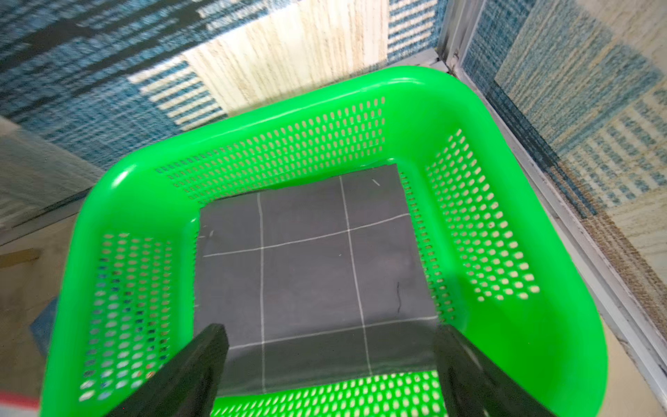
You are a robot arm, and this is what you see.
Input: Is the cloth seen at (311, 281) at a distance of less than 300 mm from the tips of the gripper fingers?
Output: Yes
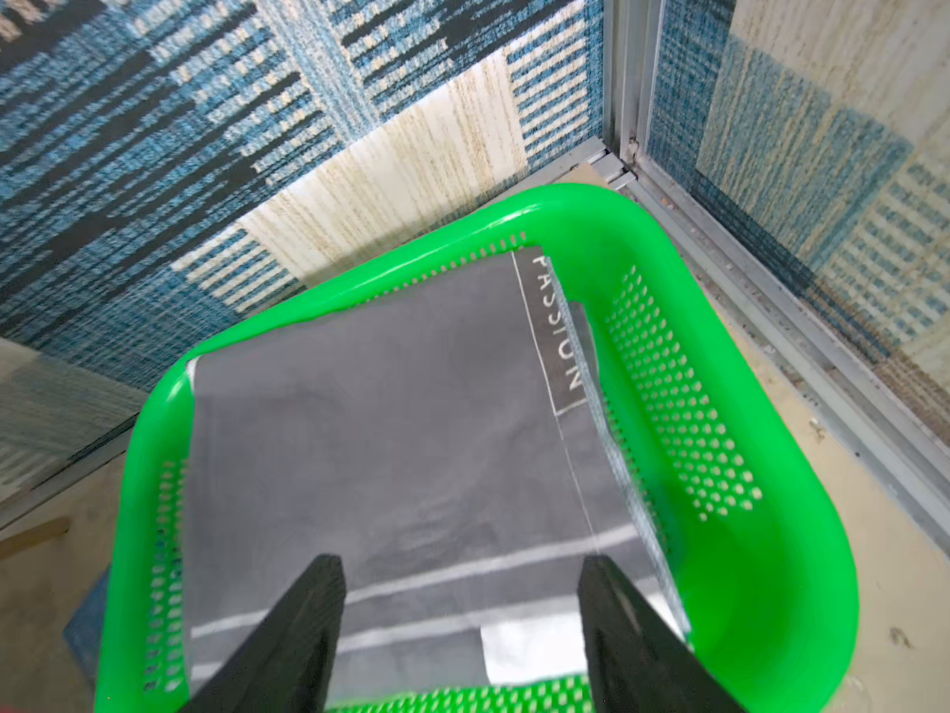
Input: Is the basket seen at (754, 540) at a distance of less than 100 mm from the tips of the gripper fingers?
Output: No
